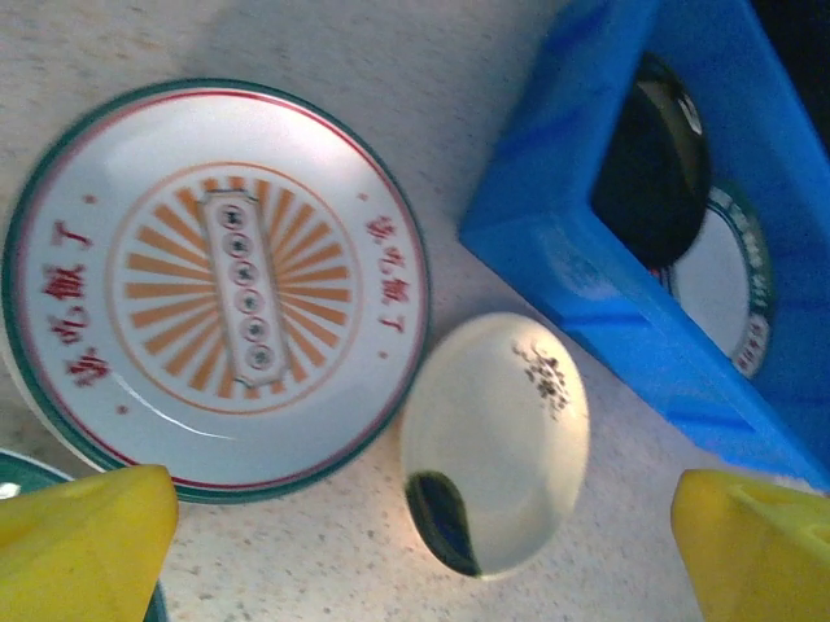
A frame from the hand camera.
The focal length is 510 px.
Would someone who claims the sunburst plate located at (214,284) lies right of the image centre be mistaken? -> Yes
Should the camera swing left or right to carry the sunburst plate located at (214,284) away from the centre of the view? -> Right
